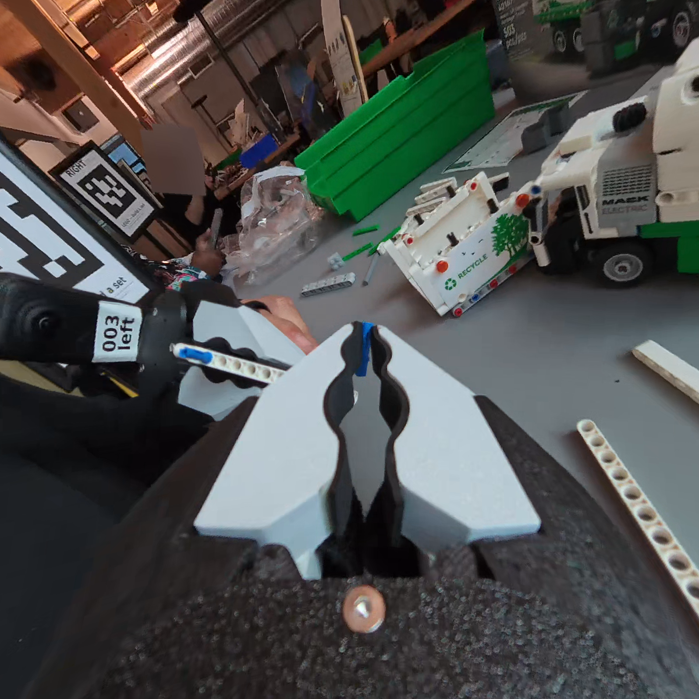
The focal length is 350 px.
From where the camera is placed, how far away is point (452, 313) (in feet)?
0.877

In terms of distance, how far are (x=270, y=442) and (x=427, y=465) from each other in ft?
0.118

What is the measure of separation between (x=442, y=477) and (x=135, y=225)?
176.4cm

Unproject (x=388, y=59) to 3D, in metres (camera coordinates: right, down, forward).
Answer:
(0.345, -2.384, 3.031)

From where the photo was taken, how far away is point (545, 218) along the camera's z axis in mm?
194

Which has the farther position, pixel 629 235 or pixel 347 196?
pixel 347 196

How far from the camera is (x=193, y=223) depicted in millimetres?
2788

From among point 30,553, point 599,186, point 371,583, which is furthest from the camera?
point 30,553

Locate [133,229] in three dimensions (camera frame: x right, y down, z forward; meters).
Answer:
(-0.858, -0.472, 1.501)

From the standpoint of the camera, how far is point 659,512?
122mm

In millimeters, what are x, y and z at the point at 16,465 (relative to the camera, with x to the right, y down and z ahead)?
(-228, 81, 255)

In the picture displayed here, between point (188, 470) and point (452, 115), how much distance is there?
599mm

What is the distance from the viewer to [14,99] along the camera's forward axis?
15.790ft

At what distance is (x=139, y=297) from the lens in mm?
608

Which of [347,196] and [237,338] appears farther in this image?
[347,196]

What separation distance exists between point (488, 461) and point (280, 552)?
0.149 feet

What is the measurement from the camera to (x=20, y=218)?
0.505 meters

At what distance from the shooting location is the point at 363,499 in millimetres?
199

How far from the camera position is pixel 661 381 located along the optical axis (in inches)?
6.01

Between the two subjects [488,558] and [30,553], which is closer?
[488,558]

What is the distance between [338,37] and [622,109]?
117.3 cm

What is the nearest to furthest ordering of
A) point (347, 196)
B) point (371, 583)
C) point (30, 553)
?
point (371, 583) → point (30, 553) → point (347, 196)

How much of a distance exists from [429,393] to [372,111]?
0.724m
